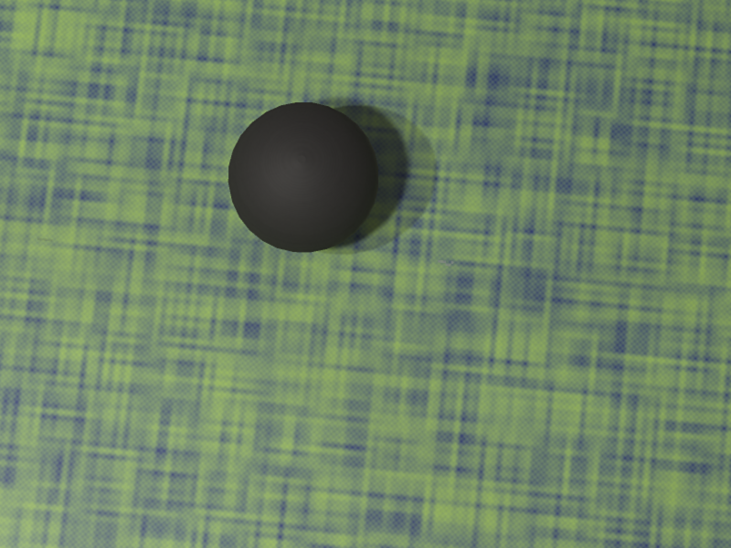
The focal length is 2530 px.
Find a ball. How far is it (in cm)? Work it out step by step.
Pixel: (303, 177)
Edge pixels: (228, 177), (377, 177)
Span in pixels = 377 - 228 = 149 px
Actual span ~ 3.7 cm
Depth = focal length * actual span / span in pixels = 2530 * 3.7 / 149 = 62.8 cm
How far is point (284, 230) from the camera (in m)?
0.623
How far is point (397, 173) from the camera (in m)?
0.655
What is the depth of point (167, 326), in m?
0.647
